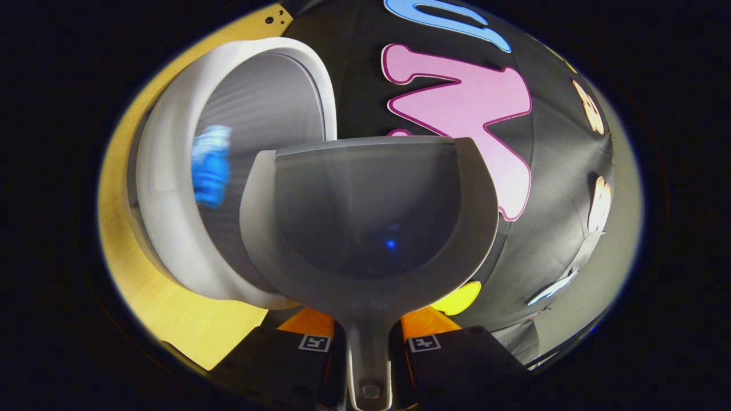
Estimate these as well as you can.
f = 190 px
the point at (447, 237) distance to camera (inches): 5.1
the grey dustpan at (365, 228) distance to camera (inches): 5.5
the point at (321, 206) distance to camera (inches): 5.6
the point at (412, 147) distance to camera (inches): 5.5
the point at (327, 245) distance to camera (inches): 5.5
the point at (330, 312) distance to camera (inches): 3.6
